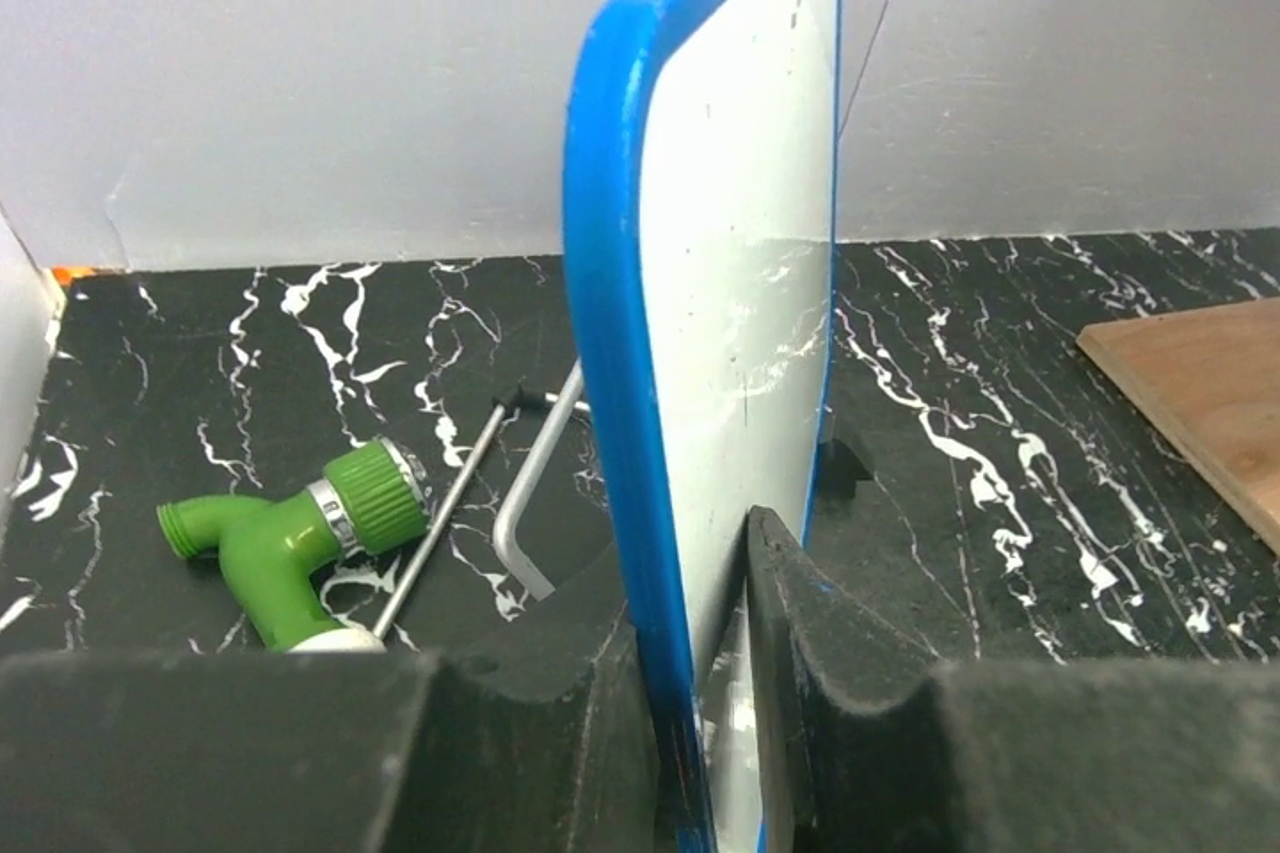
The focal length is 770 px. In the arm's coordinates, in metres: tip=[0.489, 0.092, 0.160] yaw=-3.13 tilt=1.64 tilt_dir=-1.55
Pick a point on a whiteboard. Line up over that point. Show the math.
Whiteboard: at (704, 87)
Spot straight below the gripper: (702, 525)
Gap right in the picture ~ -0.015 m
Gap up in the picture ~ -0.006 m (as if seen from straight overhead; perspective puts the point's pixel above the landing spot)
Picture right, in the arm's axes = (cos(yaw), sin(yaw)) = (cos(-3.13), sin(-3.13)) = (-1.000, -0.012)
Picture up, in the arm's axes = (-sin(yaw), cos(yaw)) = (0.012, -1.000)
Move = gap right * picture right + gap up * picture up = -0.015 * (-1.000, -0.012) + (-0.006) * (0.012, -1.000) = (0.015, 0.006) m
Goal = tip + move = (0.489, 0.092) + (0.015, 0.006) = (0.504, 0.098) m
Length of the move = sqrt(0.015**2 + 0.006**2) = 0.016 m
Lined up already (within 0.02 m)? 0.016 < 0.02, so yes
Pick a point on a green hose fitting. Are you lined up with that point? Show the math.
Green hose fitting: at (354, 514)
Spot straight below the gripper: (702, 525)
Gap right in the picture ~ -0.103 m
Gap up in the picture ~ 0.072 m
Picture right, in the arm's axes = (cos(yaw), sin(yaw)) = (cos(-3.13), sin(-3.13)) = (-1.000, -0.012)
Picture up, in the arm's axes = (-sin(yaw), cos(yaw)) = (0.012, -1.000)
Move = gap right * picture right + gap up * picture up = -0.103 * (-1.000, -0.012) + 0.072 * (0.012, -1.000) = (0.104, -0.071) m
Goal = tip + move = (0.489, 0.092) + (0.104, -0.071) = (0.593, 0.021) m
Length of the move = sqrt(0.104**2 + (-0.071)**2) = 0.126 m
Lined up (within 0.02 m)? 0.126 >= 0.02, so no
